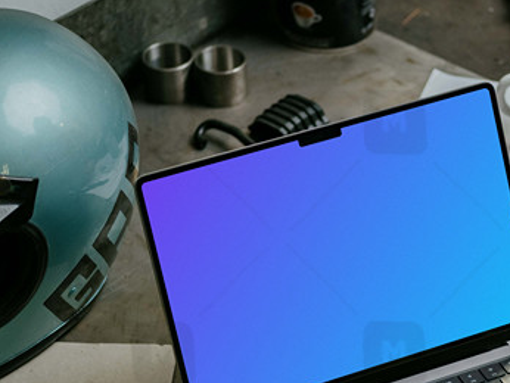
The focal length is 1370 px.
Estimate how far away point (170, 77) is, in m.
1.540
